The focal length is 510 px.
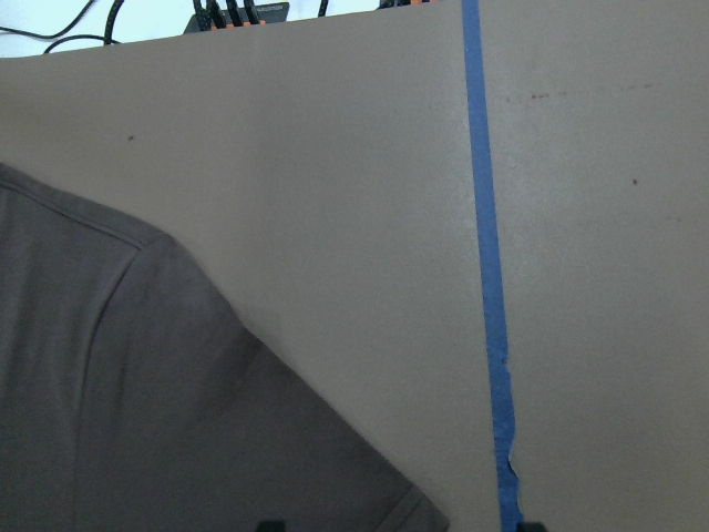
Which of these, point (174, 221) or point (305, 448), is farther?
point (174, 221)

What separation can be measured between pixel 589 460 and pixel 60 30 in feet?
1.972

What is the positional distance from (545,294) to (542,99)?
0.115 meters

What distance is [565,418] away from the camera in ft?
0.763

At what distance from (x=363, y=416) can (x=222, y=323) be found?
0.297 ft

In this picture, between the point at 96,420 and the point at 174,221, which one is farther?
the point at 174,221

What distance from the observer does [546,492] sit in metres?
0.224

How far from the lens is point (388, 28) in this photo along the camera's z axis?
12.74 inches

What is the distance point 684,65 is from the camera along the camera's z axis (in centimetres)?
28.2

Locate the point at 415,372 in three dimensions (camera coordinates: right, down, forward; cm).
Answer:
(2.9, 5.3, 25.0)

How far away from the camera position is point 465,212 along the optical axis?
0.899 feet

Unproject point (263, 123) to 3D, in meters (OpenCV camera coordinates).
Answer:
(-0.057, -0.086, 0.315)

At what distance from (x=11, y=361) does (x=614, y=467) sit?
31.6 centimetres

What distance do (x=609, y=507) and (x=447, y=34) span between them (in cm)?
26.8

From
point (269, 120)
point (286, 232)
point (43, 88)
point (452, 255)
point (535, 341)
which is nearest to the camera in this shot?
point (535, 341)

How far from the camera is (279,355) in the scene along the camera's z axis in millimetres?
265

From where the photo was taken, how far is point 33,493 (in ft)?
0.856

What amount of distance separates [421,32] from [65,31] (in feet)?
1.326

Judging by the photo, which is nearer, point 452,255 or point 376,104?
point 452,255

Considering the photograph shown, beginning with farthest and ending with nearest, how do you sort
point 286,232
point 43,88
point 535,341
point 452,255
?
1. point 43,88
2. point 286,232
3. point 452,255
4. point 535,341

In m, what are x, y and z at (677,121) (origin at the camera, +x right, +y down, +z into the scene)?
(0.171, -0.076, 0.272)

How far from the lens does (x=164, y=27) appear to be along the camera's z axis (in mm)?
490

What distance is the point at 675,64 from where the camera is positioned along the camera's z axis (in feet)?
0.929
